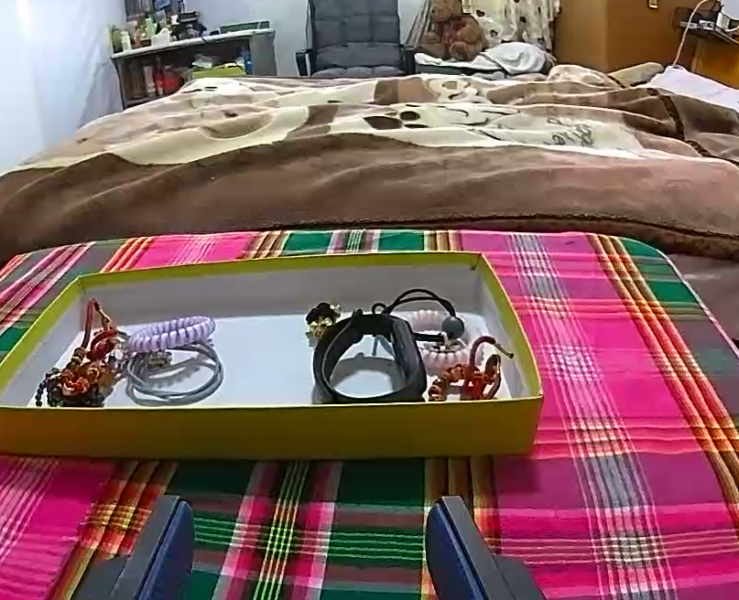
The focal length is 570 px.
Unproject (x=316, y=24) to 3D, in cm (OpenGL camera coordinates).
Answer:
(-23.4, 142.1, -263.8)

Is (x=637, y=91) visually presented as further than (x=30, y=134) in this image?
No

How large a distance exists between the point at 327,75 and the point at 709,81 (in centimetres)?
158.7

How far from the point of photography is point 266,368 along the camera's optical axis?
1.012 ft

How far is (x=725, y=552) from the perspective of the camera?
0.19 metres

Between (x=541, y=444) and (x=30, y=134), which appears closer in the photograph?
(x=541, y=444)

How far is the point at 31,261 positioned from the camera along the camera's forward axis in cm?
47.9

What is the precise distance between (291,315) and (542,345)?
0.515 feet

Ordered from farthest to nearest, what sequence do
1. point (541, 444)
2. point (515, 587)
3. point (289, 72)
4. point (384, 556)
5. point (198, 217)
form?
point (289, 72)
point (198, 217)
point (541, 444)
point (384, 556)
point (515, 587)

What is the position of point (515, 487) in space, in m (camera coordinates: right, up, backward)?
(0.064, -0.079, -0.228)

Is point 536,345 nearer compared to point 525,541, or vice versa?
point 525,541

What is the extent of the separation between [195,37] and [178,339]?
8.917ft

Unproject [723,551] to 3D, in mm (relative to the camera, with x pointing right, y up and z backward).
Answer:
(154, -99, -186)

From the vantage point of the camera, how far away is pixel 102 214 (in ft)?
2.51

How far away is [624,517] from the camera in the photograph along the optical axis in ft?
0.69

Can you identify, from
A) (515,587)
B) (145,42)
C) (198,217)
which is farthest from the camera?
(145,42)

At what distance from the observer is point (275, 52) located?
2796mm

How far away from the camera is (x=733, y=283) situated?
0.71 m

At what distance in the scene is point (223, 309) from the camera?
368 mm

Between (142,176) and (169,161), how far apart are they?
70 millimetres

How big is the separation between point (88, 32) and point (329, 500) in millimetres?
2702

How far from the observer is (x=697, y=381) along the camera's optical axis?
0.945ft

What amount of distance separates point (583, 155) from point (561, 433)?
81.8 cm
